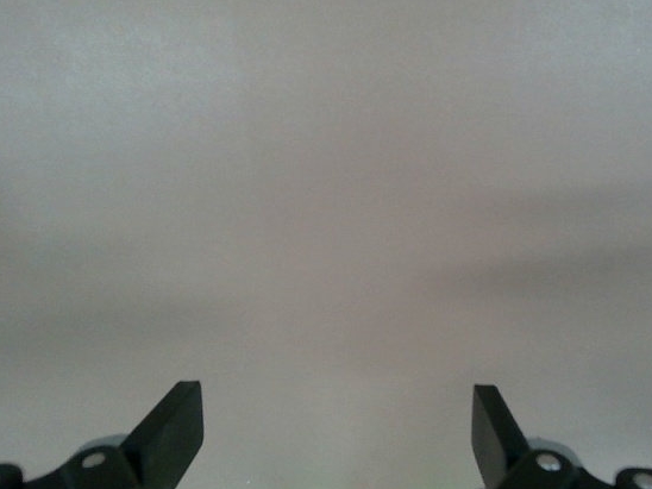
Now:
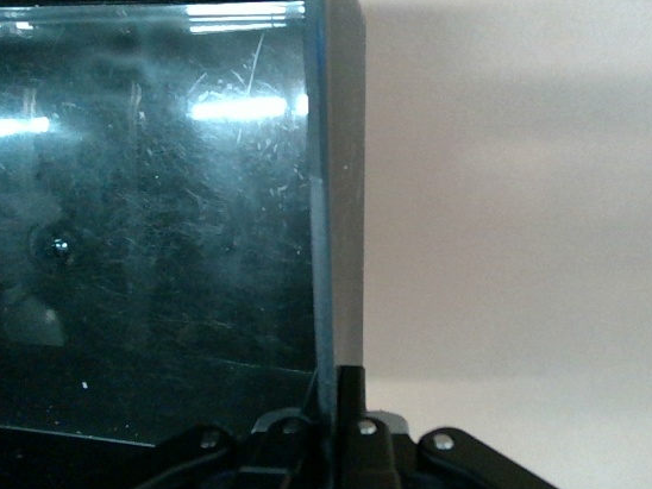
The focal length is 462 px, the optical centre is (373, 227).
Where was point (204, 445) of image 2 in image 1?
on the gripper
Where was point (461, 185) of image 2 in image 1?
[457, 144]
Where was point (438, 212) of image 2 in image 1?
[446, 161]
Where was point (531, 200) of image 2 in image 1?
[500, 151]
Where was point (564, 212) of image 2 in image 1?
[520, 157]
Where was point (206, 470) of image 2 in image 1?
on the gripper
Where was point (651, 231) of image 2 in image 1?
[575, 167]
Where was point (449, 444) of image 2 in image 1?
on the gripper
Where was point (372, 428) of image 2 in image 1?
on the gripper
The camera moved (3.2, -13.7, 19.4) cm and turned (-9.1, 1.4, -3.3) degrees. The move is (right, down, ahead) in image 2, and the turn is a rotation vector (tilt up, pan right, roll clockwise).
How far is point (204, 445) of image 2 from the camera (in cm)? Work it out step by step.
In image 1: it moves with the camera, so can't triangulate
Depth ≈ 10.8 cm
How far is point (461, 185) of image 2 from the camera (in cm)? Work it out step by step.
In image 1: (457, 144)
Lens distortion: small
Corrected for the turn = (457, 144) rotated by (9.1, -1.4, 3.3) degrees = (456, 71)
Disparity in y = 71 − 185 = -114 px
Pixels from centre = 71 − 227 = -156 px
Depth = (focal length × move down − pixels from centre × move ahead) / disparity = (462 × (-13.7) − (-156) × 19.4) / (-114) = (-6329.4 − (-3026.4)) / (-114) = -3303 / (-114) = 29.0 cm
